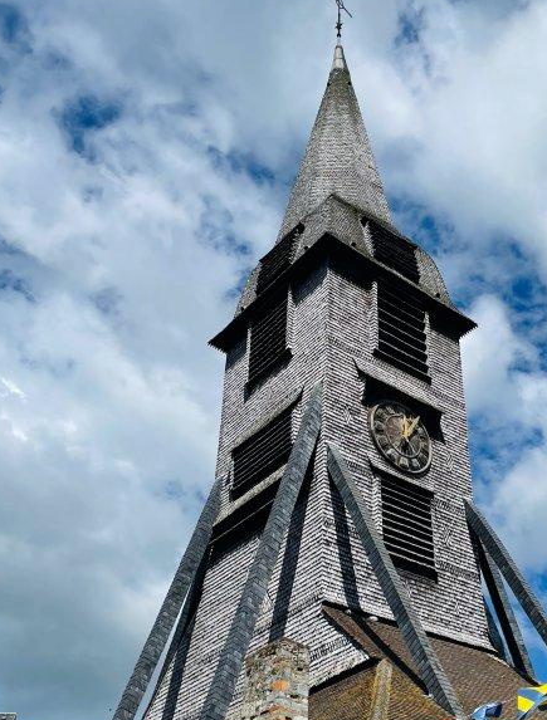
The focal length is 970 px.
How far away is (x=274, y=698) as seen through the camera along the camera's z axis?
11.0m

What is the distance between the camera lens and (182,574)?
16969 mm

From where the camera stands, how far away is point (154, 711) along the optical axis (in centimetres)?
1676

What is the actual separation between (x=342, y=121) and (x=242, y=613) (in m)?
14.7

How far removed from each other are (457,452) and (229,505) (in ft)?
14.8

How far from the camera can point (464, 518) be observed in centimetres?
1775

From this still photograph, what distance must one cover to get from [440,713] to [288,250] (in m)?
11.7

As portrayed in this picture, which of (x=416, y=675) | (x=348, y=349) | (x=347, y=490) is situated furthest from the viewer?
(x=348, y=349)

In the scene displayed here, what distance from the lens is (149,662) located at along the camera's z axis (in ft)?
51.7

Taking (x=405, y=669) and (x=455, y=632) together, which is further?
(x=455, y=632)

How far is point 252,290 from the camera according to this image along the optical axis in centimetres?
2162

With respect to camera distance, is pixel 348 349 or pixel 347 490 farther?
pixel 348 349

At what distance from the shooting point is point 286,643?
11432 mm

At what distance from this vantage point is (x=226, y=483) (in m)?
19.0

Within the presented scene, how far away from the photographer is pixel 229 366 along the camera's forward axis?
2151cm

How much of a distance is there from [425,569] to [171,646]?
191 inches

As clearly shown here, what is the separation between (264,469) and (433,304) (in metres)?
5.39

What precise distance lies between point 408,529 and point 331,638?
3364 millimetres

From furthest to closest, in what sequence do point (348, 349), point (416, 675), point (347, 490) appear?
1. point (348, 349)
2. point (347, 490)
3. point (416, 675)

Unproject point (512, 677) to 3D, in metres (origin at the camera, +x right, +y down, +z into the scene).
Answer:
(3.82, 5.09, 15.05)

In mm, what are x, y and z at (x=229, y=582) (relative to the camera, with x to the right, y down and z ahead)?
(-774, 3946, 17154)

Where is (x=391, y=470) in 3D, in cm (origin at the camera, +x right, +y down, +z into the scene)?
(208, 195, 1696)

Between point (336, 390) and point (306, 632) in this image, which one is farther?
point (336, 390)
